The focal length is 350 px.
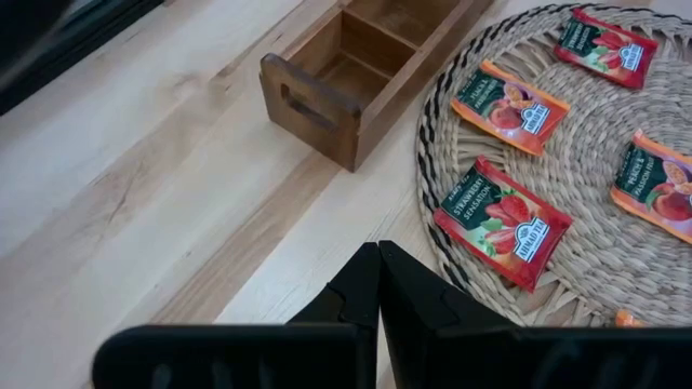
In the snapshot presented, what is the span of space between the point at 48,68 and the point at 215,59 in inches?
4.91

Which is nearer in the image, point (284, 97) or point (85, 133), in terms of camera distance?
point (284, 97)

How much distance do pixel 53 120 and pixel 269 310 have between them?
0.217 m

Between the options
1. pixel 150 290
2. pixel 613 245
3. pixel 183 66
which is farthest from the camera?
pixel 183 66

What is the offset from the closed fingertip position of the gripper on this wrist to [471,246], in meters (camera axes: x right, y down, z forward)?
(0.070, 0.012, 0.116)

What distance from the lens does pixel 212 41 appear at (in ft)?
0.969

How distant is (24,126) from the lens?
0.254 meters

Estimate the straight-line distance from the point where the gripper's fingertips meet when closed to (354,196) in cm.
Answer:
13.8

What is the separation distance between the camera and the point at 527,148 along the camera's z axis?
25.4 centimetres

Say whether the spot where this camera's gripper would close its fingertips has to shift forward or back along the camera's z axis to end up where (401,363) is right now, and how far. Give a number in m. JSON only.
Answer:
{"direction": "back", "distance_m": 0.031}

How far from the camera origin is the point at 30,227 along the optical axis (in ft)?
0.743

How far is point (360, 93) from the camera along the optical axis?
10.74 inches

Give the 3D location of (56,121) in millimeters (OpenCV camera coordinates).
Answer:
(-216, -57, 258)

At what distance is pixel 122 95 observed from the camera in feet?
0.884

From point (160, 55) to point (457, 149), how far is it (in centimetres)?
25.1

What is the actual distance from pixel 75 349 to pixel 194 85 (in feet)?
0.641

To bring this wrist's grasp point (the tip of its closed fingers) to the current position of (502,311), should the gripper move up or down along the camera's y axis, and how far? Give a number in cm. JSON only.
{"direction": "down", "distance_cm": 5.1}

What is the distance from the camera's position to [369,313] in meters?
0.064

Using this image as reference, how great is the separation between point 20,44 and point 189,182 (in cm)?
16.8

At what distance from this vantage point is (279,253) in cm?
22.7

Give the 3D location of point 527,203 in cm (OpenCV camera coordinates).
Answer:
(12.4, 0.4, 24.1)

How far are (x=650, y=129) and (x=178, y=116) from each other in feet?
1.204

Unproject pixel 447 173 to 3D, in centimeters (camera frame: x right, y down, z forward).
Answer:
(7.1, -1.8, 25.0)

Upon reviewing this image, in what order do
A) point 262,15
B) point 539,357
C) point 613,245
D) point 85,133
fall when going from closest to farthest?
point 539,357, point 613,245, point 85,133, point 262,15

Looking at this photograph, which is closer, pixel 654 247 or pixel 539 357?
pixel 539 357

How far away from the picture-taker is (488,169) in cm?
25.1

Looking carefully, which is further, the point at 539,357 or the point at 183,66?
the point at 183,66
